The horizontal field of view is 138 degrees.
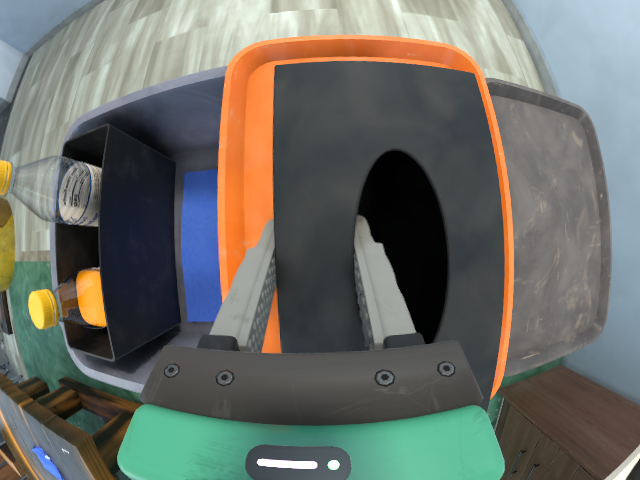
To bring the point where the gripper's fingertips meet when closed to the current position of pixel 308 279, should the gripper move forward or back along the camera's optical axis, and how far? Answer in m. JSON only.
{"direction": "back", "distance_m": 0.042}

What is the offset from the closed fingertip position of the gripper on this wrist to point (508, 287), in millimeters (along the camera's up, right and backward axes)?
(-54, 189, -46)

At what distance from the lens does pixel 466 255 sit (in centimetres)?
12.4

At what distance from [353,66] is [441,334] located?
15.5cm

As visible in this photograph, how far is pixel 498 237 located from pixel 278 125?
0.438 feet

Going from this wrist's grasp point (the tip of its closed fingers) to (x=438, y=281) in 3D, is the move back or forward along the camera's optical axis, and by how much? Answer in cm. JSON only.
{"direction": "forward", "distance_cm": 3.6}

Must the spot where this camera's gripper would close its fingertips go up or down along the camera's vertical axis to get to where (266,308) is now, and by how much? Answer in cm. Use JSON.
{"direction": "down", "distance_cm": 3.5}

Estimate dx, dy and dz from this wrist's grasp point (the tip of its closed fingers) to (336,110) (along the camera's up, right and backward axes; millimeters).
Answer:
(61, 11, 41)

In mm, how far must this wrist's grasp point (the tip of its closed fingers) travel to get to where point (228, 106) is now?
158

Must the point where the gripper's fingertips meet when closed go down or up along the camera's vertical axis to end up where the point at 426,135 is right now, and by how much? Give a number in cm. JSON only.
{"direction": "up", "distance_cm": 4.8}

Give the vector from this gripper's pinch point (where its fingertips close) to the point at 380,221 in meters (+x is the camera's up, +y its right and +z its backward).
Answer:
(0.008, 0.050, -0.038)

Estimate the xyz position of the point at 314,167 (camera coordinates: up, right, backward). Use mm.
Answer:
(36, -3, -127)

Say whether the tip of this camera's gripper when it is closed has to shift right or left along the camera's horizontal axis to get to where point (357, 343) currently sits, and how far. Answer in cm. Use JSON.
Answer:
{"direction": "right", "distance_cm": 2.1}

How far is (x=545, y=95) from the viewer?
26.3 centimetres

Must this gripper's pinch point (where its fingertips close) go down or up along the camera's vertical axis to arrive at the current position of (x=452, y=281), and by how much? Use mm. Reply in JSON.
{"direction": "down", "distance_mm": 28}

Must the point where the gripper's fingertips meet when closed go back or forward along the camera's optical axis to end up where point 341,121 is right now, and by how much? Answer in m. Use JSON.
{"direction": "back", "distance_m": 0.041}

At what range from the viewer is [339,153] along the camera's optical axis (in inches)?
5.00

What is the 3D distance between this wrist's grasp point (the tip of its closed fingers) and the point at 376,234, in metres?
0.060

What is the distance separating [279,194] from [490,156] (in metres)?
0.120

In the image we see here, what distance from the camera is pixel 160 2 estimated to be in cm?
119.3
